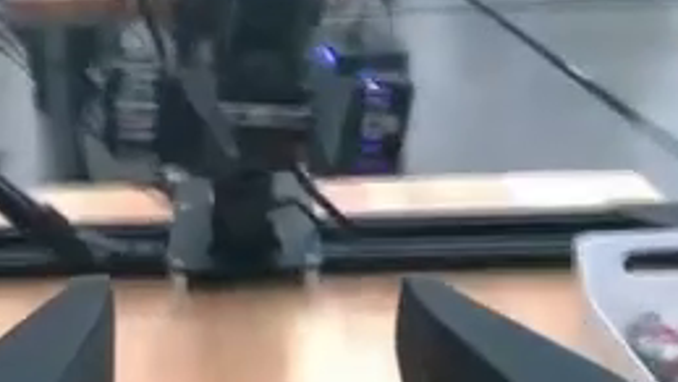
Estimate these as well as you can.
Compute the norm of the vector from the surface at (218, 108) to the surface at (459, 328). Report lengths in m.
0.40 metres
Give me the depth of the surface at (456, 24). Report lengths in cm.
441 centimetres
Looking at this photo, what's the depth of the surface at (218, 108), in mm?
479 millimetres
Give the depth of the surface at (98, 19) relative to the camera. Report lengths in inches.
68 inches
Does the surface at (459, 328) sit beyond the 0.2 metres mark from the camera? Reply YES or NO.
NO
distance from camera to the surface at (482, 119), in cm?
331 centimetres
